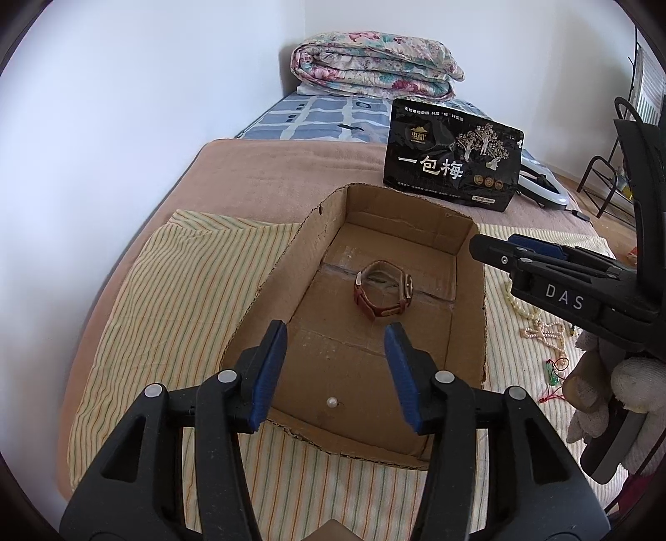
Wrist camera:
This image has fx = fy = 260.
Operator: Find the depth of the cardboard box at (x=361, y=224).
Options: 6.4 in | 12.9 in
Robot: 12.9 in
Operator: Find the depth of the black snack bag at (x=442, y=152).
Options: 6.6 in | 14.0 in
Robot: 14.0 in
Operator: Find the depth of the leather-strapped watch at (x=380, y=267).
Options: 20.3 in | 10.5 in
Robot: 10.5 in
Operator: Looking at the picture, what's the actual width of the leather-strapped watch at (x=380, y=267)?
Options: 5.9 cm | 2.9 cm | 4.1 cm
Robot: 5.9 cm
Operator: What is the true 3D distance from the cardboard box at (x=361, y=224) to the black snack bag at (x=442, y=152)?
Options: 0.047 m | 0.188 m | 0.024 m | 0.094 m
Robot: 0.188 m
